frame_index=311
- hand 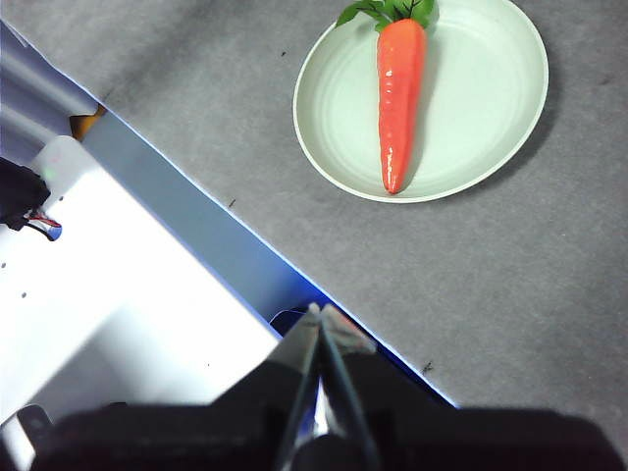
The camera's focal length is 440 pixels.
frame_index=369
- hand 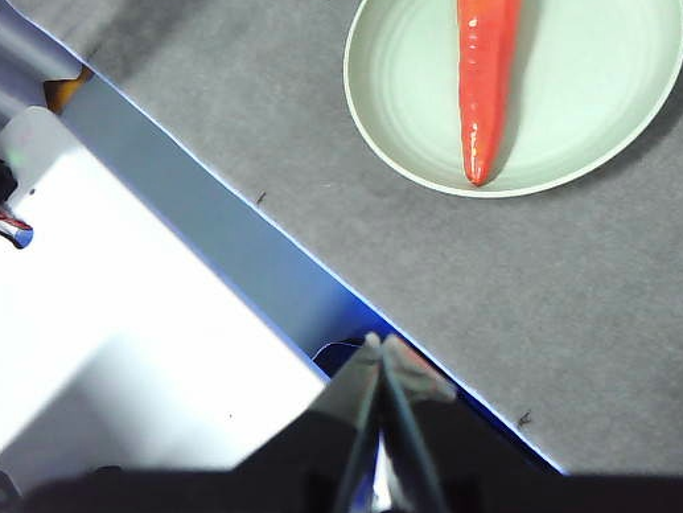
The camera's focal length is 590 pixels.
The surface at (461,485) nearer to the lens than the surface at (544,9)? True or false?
True.

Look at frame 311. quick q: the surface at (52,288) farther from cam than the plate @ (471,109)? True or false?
True.

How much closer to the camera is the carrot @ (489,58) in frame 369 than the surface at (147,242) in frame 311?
0.081 metres.

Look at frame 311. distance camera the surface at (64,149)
0.491 metres.

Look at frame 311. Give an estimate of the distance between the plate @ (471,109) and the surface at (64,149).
0.426 metres.

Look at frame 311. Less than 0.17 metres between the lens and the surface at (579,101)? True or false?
False.

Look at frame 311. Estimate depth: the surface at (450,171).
0.342 metres.

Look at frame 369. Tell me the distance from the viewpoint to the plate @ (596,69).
0.339 metres.

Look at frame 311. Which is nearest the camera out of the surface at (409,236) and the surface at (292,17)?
The surface at (409,236).

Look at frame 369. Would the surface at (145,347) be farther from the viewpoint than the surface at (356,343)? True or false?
False.

